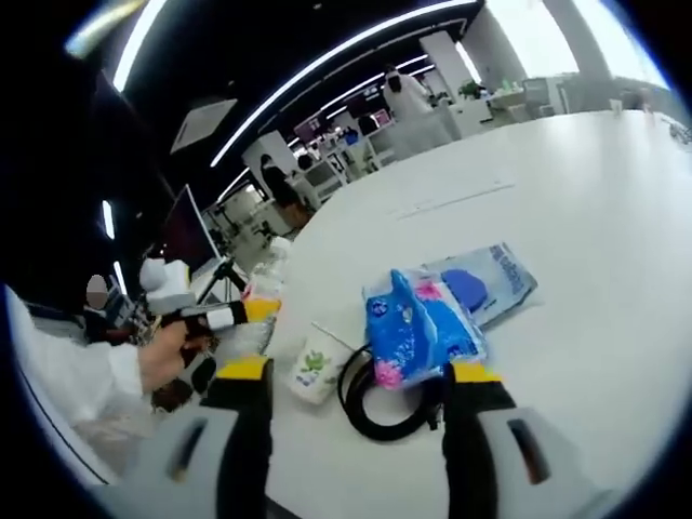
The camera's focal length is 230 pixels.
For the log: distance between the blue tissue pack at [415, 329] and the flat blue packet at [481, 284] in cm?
Just about 10.2 centimetres.
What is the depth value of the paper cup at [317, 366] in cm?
The camera is 22.7 centimetres from the paper cup at [317, 366].
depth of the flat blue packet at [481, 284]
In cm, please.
It's 24.2 centimetres away.
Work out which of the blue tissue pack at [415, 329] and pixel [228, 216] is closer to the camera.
The blue tissue pack at [415, 329], by the look of it.
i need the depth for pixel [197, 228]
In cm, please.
It's 51.9 centimetres away.
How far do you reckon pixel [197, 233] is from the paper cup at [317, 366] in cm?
54.7 centimetres or so.
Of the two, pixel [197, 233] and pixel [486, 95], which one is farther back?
It's pixel [486, 95].
